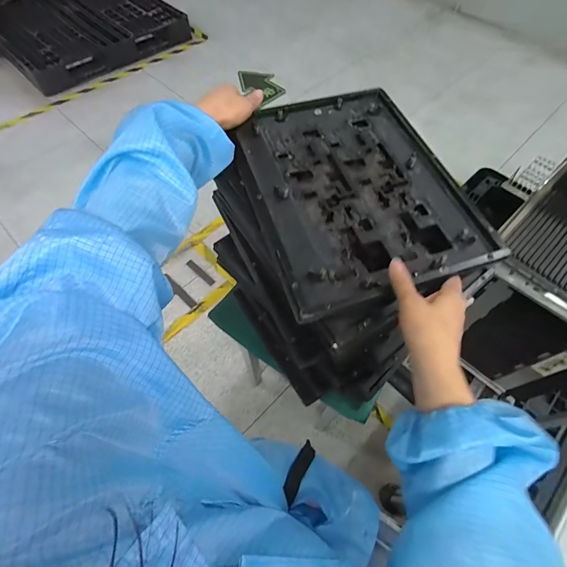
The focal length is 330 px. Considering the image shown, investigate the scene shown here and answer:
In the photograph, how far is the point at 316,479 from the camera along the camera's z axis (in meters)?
0.49

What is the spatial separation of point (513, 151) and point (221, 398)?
6.000 ft

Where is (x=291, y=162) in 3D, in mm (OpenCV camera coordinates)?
(11, -173, 478)

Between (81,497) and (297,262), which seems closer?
(81,497)

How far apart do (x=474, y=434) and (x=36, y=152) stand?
216.3 cm

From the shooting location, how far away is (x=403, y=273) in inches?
14.11

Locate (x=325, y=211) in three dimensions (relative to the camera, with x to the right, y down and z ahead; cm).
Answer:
(5.6, -9.6, 44.1)

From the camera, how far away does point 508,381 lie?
3.147 ft

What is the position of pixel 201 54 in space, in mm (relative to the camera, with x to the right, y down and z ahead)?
(-515, -1429, 2079)

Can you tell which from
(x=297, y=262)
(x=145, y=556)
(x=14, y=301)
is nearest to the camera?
(x=145, y=556)

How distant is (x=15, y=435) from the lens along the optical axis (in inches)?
6.59

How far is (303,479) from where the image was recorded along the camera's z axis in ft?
1.55

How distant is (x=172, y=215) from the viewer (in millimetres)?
346

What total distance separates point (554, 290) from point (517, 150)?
1.49 metres

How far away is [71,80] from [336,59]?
163.1cm

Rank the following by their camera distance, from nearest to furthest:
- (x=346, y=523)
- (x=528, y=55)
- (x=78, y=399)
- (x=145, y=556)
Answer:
(x=145, y=556)
(x=78, y=399)
(x=346, y=523)
(x=528, y=55)

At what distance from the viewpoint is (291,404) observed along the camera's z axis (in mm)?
1143

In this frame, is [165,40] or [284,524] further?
[165,40]

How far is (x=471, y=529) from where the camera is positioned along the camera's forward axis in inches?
9.61

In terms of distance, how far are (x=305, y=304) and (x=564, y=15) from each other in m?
2.63

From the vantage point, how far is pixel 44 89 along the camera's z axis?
1775 millimetres

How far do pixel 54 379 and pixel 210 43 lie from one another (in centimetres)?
249.1

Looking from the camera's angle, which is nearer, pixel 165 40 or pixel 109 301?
pixel 109 301
